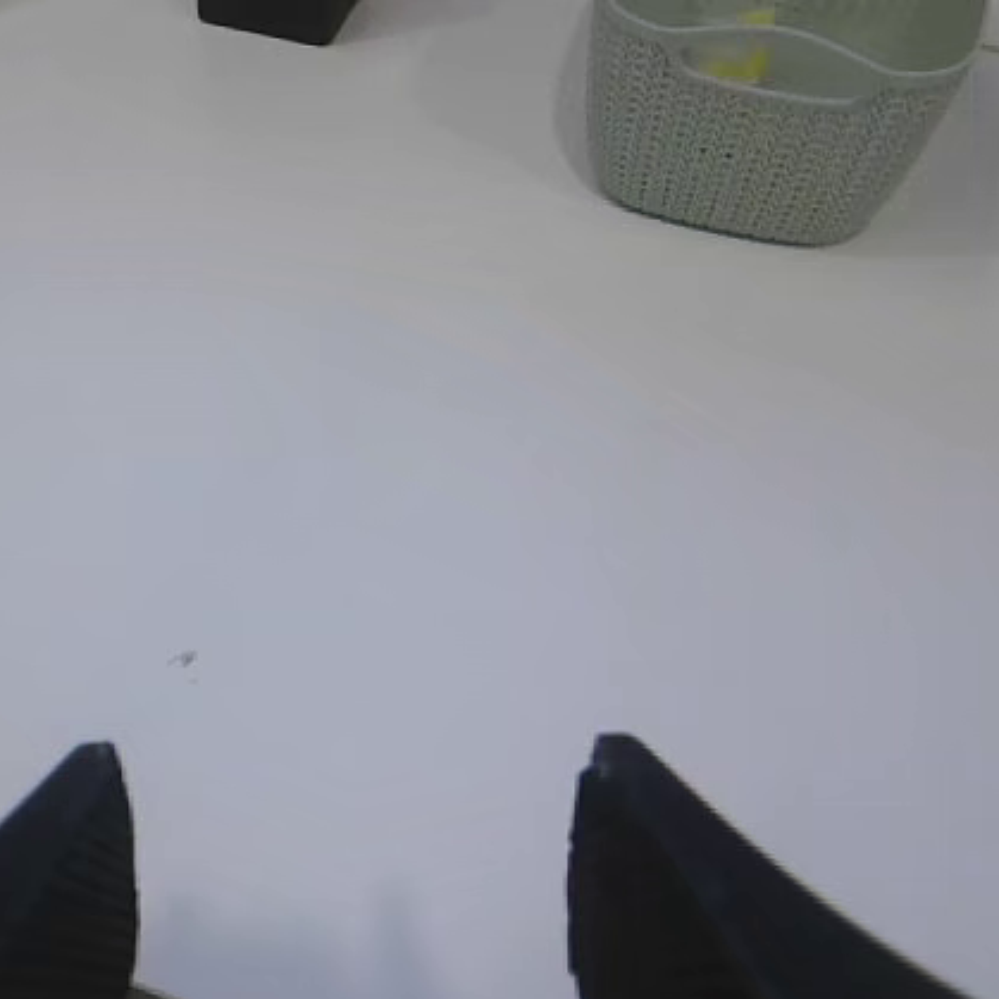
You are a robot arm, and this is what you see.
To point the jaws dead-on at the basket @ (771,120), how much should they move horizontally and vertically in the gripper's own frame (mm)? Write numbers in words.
Right by one hundred seventy-four millimetres, up by twenty-seven millimetres
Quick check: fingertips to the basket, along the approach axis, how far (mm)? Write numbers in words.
Three hundred eighty-four millimetres
